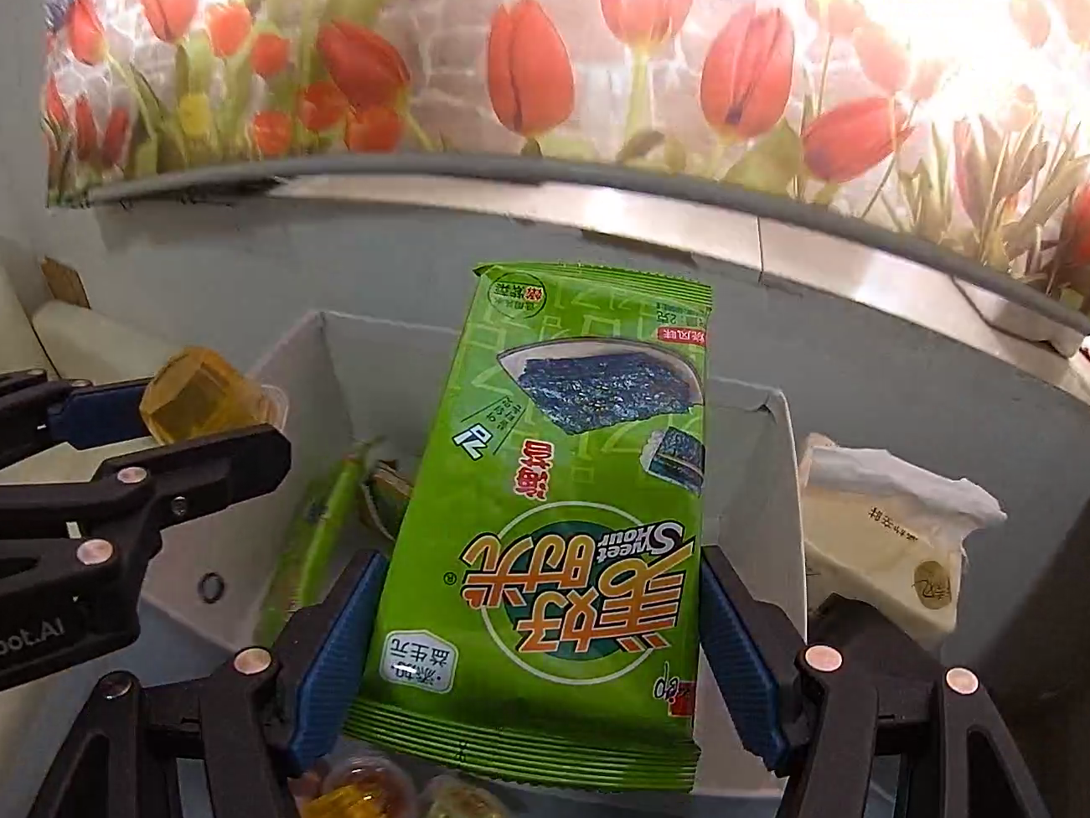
how wide the green packet near (535, 634) is?
A. 66 millimetres
B. 95 millimetres
C. 46 millimetres
A

